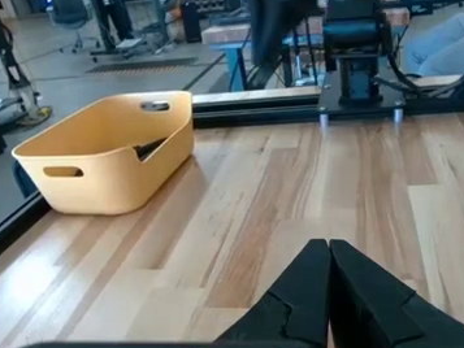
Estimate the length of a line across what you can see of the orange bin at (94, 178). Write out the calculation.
Physical size ≈ 20.7 cm
Edges: (44, 196), (191, 112)
Size in the image = √((191 − 44)² + (196 − 112)²) = 169 px
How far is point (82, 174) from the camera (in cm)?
43.5
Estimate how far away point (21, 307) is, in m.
0.349
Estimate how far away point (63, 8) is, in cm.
462.6
